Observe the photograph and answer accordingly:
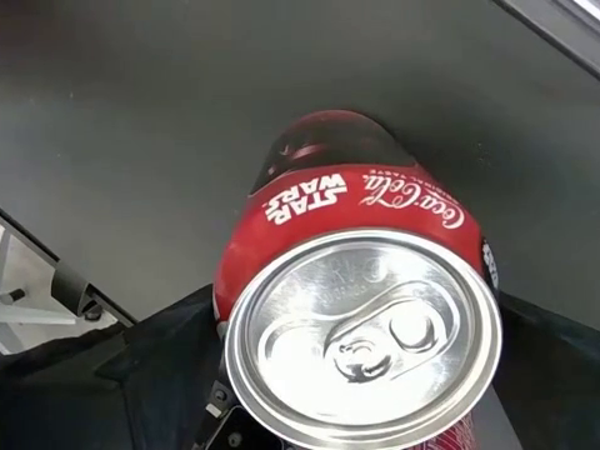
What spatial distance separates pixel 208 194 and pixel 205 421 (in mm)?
142

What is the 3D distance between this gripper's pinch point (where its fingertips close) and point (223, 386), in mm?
197

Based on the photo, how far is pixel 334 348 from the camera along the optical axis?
9.2cm

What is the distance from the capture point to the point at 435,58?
178mm

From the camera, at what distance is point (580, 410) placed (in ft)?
0.220

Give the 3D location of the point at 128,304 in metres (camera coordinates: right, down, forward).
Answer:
(-0.118, 0.055, 0.282)

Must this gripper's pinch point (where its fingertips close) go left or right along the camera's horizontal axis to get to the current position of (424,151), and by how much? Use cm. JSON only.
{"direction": "right", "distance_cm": 4.5}

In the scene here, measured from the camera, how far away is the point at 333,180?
0.093 metres

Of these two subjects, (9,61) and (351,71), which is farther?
(9,61)

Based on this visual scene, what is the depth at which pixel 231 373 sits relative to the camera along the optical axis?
92 mm

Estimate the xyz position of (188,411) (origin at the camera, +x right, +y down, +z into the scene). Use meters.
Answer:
(-0.022, 0.037, 0.081)

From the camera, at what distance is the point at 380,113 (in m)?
0.192

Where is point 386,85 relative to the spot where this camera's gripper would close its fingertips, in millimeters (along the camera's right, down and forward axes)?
(27, -84, 79)

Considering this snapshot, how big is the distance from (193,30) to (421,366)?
7.57 inches

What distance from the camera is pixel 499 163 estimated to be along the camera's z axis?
0.601 ft

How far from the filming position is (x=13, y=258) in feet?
5.177

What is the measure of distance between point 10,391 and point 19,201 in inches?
11.58

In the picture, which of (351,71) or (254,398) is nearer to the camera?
(254,398)

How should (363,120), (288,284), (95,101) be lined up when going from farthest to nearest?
(95,101) → (363,120) → (288,284)

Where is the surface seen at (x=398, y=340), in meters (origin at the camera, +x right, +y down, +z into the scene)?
(0.022, 0.026, 0.091)

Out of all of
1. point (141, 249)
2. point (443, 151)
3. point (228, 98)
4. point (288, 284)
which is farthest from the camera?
point (141, 249)

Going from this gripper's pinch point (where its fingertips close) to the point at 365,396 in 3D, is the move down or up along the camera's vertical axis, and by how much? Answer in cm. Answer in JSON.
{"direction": "down", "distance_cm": 2.2}

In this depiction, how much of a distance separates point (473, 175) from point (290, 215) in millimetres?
130

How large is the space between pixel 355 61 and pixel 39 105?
194 mm

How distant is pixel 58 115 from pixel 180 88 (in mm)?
87

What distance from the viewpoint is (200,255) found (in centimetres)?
25.1

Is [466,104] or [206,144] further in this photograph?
[206,144]
